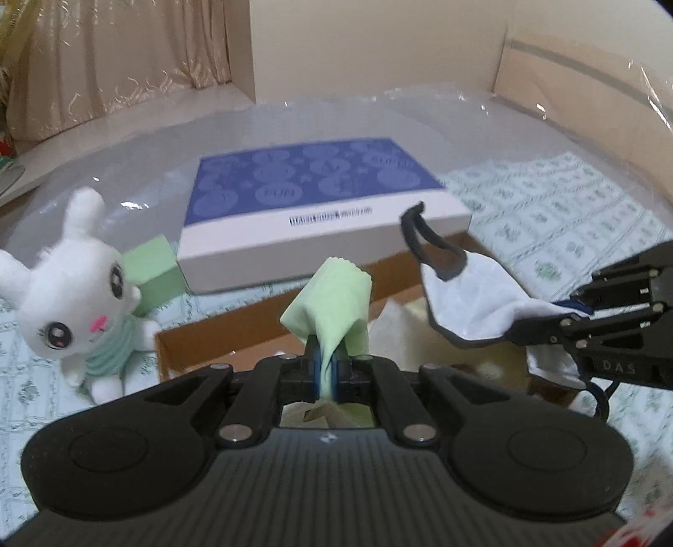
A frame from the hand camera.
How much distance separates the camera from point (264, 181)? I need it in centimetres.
I'd estimate 41.5cm.

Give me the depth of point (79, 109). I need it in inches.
Depth: 44.5in.

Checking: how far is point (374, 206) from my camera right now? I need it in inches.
Roughly 14.4in.

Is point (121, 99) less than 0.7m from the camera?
No.

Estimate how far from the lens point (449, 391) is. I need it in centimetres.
I'd estimate 7.5cm.

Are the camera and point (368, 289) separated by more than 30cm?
No.

